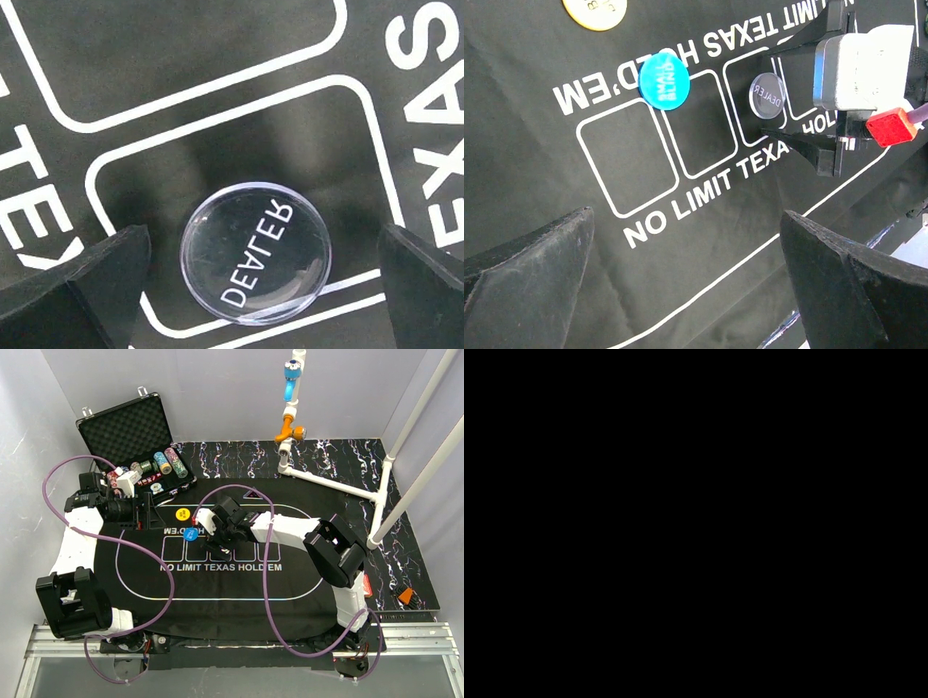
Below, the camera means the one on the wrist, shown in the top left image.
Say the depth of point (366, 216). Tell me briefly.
The camera is 15.1 cm from point (366, 216).
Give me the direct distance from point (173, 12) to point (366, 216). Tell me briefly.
roughly 8.9 cm
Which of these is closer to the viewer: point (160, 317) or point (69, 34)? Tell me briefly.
It looks like point (69, 34) is nearer.
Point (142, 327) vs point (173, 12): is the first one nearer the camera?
No
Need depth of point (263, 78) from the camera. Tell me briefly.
Depth: 14.0 cm.
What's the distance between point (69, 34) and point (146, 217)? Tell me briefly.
Roughly 6.0 cm in a straight line.
